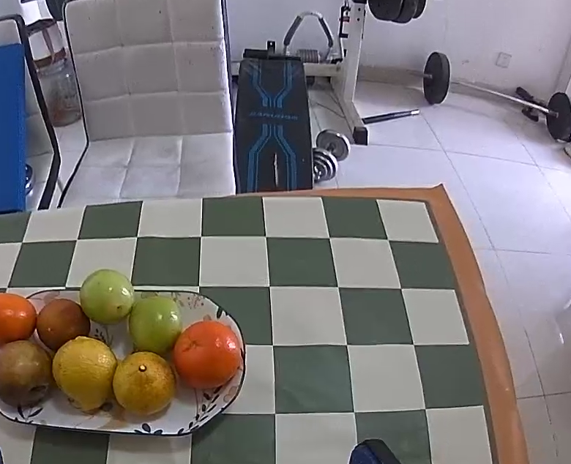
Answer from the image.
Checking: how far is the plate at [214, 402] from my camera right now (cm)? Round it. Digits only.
39
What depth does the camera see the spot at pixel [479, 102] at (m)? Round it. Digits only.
2.45
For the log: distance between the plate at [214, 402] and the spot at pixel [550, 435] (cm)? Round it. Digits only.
127
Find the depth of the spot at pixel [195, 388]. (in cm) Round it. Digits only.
40
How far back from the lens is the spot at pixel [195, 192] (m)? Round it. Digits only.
1.02
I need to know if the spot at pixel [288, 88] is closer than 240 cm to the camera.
Yes.
